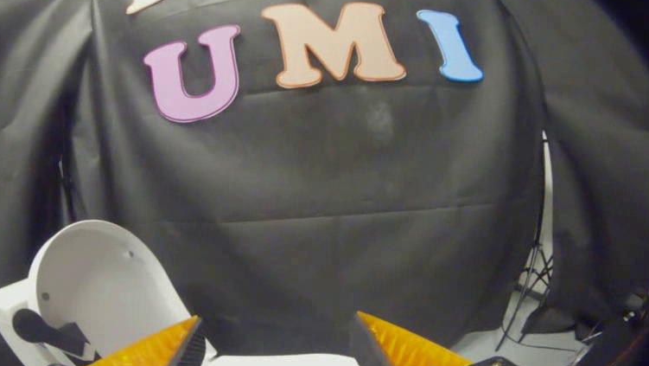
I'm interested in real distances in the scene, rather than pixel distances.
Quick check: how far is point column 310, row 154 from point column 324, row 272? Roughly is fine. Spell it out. three hundred forty-nine millimetres
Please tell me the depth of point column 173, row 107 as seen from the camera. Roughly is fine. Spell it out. six hundred ninety-eight millimetres
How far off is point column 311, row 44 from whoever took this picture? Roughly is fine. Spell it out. six hundred ninety-eight millimetres
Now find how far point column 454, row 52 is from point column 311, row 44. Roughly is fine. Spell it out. four hundred twenty-five millimetres
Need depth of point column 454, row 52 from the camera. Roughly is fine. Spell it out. seven hundred five millimetres
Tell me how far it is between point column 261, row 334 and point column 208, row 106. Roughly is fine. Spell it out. seven hundred sixty-eight millimetres
